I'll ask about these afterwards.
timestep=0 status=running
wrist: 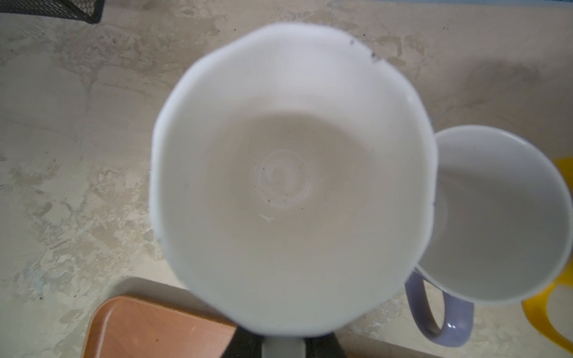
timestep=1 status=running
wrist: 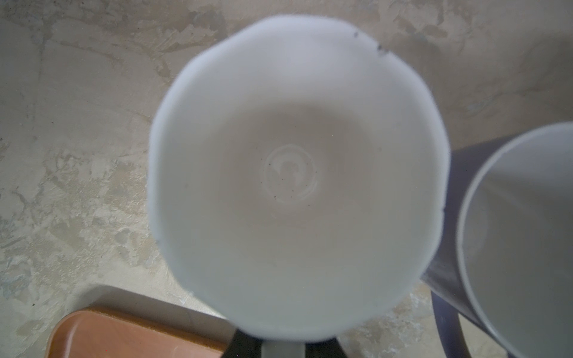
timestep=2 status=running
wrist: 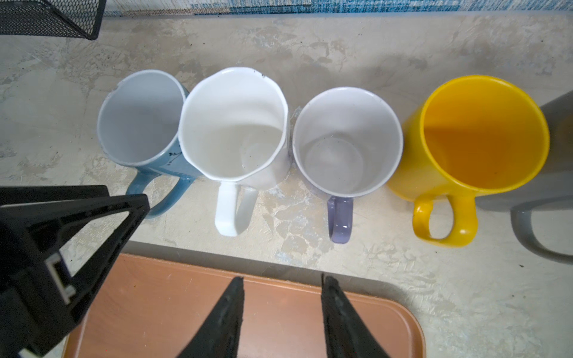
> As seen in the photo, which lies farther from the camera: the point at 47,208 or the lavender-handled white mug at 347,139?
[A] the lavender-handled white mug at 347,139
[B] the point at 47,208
[A] the lavender-handled white mug at 347,139
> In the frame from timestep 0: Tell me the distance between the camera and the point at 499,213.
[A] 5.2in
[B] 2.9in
[A] 5.2in
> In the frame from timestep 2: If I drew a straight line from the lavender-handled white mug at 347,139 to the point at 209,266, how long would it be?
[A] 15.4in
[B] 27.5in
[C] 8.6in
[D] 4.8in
[C] 8.6in
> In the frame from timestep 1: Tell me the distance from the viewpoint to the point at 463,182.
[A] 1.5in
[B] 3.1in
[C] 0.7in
[B] 3.1in
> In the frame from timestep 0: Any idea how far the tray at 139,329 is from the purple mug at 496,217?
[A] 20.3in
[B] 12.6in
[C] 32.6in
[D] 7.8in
[B] 12.6in
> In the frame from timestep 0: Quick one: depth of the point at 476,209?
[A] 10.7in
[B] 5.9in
[B] 5.9in
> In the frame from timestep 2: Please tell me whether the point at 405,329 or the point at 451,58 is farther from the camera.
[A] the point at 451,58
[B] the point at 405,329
[A] the point at 451,58
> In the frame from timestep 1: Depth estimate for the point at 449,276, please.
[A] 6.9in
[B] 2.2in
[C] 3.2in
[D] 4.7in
[C] 3.2in
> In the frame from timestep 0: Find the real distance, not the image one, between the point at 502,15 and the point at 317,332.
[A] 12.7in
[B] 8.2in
[A] 12.7in
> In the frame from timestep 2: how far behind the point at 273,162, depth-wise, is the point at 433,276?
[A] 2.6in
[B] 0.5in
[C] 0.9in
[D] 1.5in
[A] 2.6in
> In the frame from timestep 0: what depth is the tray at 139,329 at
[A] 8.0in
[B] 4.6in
[A] 8.0in
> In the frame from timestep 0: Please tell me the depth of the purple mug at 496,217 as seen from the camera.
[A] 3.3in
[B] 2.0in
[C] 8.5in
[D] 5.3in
[D] 5.3in
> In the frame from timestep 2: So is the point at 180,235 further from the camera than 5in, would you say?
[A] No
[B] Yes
[B] Yes
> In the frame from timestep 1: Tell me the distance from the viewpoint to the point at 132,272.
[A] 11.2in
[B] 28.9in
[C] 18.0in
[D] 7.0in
[D] 7.0in
